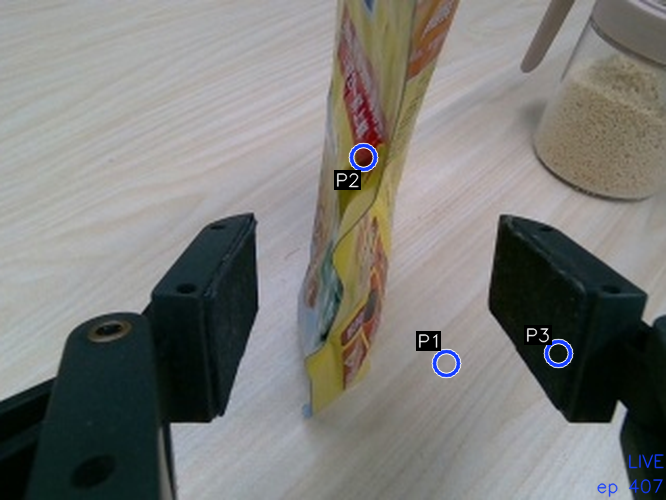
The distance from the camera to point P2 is 7.6 cm.
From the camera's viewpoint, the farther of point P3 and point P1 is point P1.
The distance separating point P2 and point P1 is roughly 12.5 cm.
